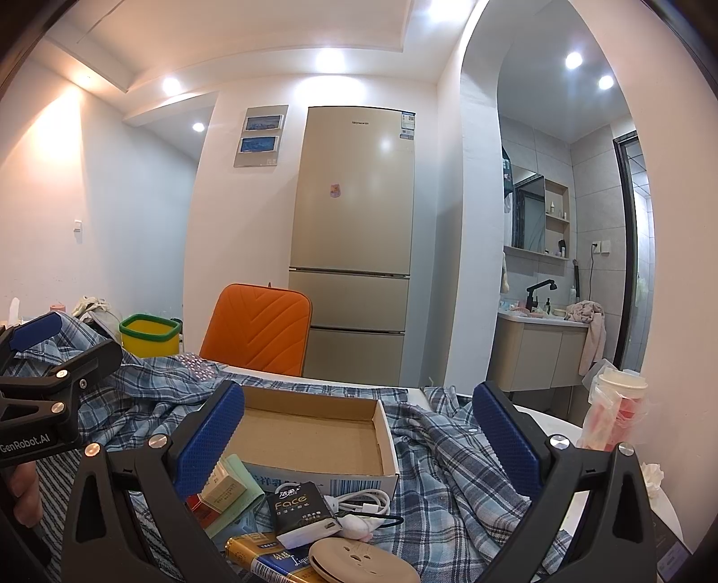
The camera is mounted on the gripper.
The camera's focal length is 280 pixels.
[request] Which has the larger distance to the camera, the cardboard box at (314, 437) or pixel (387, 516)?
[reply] the cardboard box at (314, 437)
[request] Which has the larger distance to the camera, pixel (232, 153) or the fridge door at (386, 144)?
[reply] pixel (232, 153)
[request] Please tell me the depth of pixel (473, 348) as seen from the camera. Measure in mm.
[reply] 1274 mm
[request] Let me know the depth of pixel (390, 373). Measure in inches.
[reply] 47.4 in
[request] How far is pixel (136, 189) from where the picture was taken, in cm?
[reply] 203.2 cm
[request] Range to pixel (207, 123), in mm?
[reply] 1975 mm
